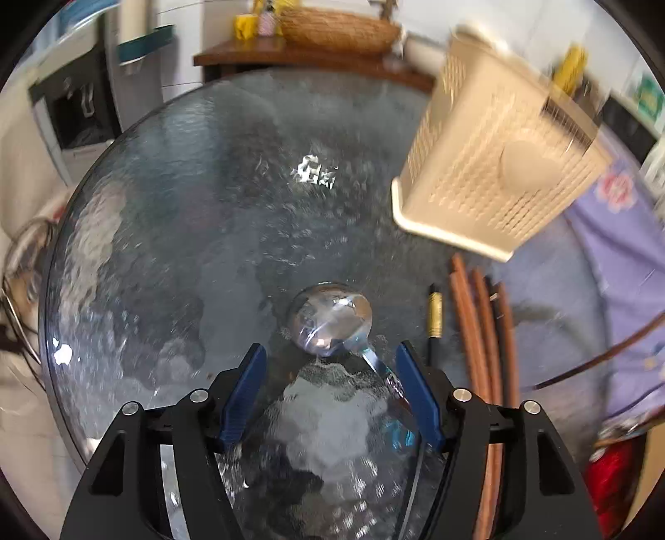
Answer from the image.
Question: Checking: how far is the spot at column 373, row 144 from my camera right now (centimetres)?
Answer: Approximately 26.7 centimetres.

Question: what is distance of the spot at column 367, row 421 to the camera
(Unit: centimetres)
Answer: Approximately 13.1 centimetres.

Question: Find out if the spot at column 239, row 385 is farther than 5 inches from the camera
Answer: No.

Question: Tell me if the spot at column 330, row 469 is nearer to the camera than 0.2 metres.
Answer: Yes.

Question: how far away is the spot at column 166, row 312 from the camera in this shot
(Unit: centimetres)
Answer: Approximately 13.7 centimetres.

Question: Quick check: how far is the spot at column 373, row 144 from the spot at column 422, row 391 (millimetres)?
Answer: Approximately 272 millimetres.

